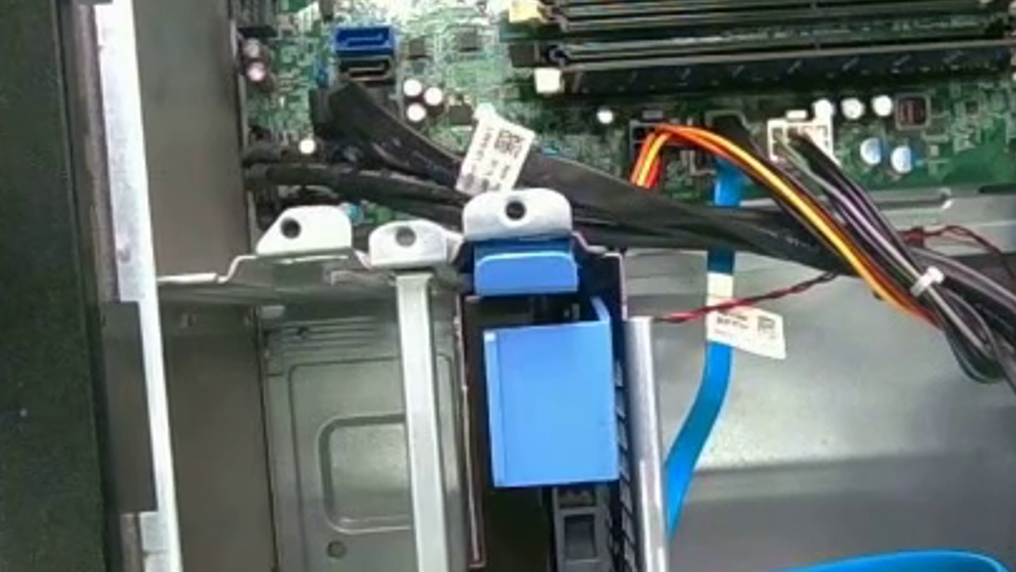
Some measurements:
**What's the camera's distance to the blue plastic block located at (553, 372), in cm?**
The depth is 16.2 cm.

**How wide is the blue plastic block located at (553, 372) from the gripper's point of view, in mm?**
Best guess: 21 mm.

